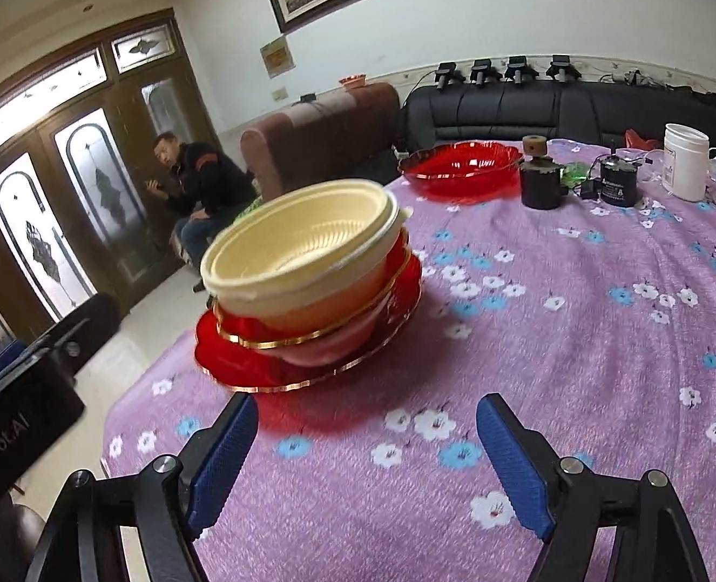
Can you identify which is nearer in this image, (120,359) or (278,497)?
(278,497)

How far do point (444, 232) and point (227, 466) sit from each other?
350 millimetres

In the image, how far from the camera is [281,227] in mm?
280

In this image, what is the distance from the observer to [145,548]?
0.135ft

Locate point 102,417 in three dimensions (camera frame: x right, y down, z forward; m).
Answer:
(-1.528, 0.727, 1.422)

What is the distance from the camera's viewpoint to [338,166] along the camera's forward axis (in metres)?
1.494

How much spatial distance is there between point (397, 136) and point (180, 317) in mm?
1794

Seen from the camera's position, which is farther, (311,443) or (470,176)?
(470,176)

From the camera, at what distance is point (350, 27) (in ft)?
5.151

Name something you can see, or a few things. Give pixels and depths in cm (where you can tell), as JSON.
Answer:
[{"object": "dark jar", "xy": [539, 182], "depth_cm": 35.4}, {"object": "white tub", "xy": [685, 163]}, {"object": "red plate", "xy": [242, 366], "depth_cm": 23.6}, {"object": "gold-rimmed red bowl", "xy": [404, 274]}]

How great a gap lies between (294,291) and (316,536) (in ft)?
0.453

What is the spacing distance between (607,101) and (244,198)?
2064mm

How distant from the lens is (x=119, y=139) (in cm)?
213.3

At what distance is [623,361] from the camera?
176 mm

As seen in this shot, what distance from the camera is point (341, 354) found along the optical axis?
205mm

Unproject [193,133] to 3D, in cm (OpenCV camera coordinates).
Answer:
(-162.0, -156.0, 270.0)

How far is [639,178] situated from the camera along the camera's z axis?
0.372m
